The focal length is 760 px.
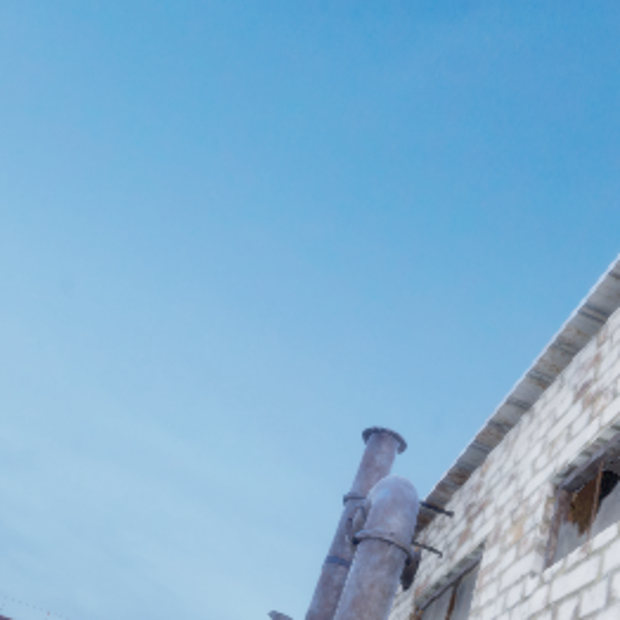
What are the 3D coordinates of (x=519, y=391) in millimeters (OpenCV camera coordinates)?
(2443, 966, 8450)

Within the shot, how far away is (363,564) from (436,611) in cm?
352

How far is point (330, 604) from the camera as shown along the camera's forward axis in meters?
11.8

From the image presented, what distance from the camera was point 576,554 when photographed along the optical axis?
17.7 ft

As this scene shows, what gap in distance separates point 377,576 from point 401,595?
3720 mm

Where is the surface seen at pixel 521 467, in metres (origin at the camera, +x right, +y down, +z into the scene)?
(2.34, 1.74, 7.89)

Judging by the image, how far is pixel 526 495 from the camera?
729 centimetres

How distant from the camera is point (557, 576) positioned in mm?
5584

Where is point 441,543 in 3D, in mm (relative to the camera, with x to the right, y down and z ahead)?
(1876, 3332, 10197)

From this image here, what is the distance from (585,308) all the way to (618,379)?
3.87 ft

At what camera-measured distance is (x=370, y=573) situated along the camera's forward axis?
8164 mm

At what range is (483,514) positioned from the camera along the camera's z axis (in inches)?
338

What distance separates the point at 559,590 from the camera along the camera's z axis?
541cm

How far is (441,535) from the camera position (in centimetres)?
1039

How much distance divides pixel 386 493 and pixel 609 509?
2985 millimetres

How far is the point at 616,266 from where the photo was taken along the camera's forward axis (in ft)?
21.9
